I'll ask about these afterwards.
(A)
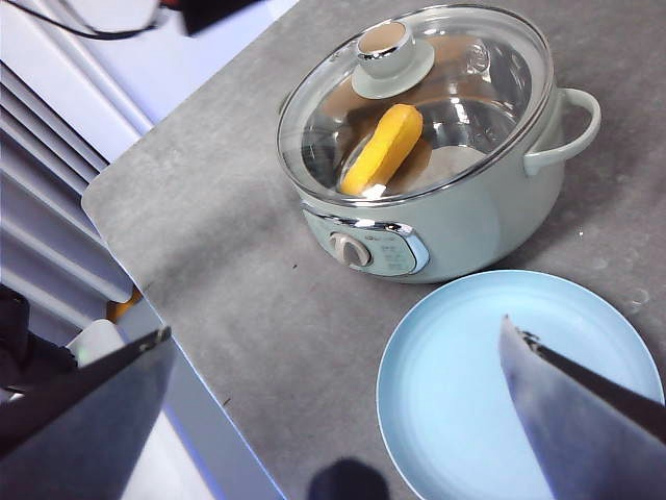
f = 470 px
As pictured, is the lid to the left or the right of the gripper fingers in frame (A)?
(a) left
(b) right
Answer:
b
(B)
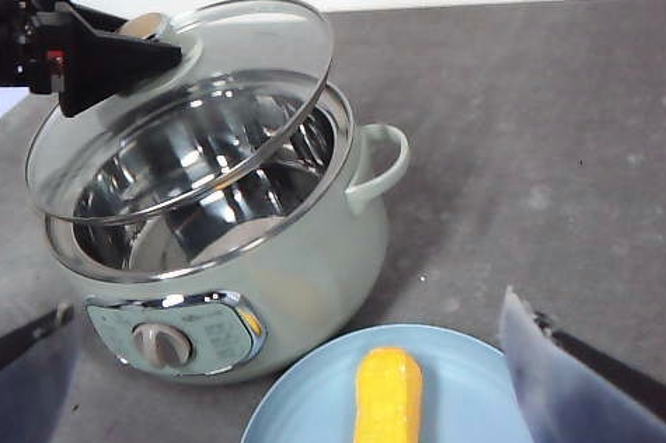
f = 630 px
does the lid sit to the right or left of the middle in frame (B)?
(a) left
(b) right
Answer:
a
